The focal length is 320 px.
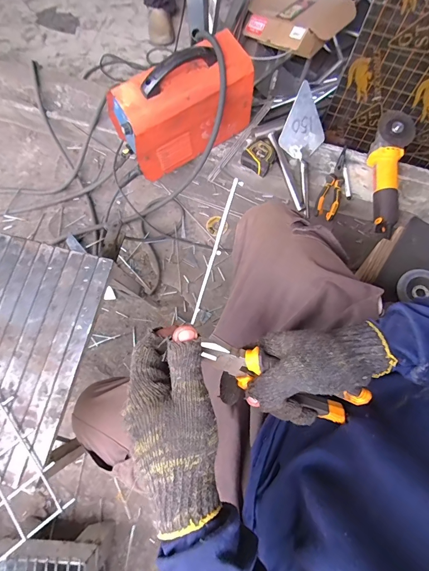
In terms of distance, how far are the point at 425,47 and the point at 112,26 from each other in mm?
1367

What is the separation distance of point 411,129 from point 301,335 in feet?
2.539

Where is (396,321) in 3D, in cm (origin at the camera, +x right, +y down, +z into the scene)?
(17.3, 3.5, 30.2)

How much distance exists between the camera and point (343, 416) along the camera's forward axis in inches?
13.43

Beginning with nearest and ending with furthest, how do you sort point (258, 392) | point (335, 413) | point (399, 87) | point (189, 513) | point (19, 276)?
point (189, 513) < point (258, 392) < point (335, 413) < point (19, 276) < point (399, 87)

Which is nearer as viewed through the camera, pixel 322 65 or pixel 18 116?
pixel 18 116

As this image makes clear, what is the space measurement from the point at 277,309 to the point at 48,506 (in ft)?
2.515

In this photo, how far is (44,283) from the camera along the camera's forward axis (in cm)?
50.5

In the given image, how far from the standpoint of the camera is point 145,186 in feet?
3.187

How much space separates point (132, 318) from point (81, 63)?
4.100 ft

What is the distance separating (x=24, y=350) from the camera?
1.587 feet

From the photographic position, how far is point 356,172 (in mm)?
868

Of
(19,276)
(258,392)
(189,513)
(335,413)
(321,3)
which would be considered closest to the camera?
(189,513)

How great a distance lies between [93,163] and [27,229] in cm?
28.7

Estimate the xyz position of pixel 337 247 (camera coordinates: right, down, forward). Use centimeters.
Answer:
(22.6, -7.0, 58.5)

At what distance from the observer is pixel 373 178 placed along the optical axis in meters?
0.838

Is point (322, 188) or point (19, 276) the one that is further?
point (322, 188)

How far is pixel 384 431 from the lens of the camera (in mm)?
283

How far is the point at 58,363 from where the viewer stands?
47.5 cm

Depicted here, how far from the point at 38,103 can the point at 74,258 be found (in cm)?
69.9

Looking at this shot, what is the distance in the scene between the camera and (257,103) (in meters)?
1.160

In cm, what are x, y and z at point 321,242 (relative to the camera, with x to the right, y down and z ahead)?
(18.6, -7.4, 55.5)

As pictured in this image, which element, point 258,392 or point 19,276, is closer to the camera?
point 258,392
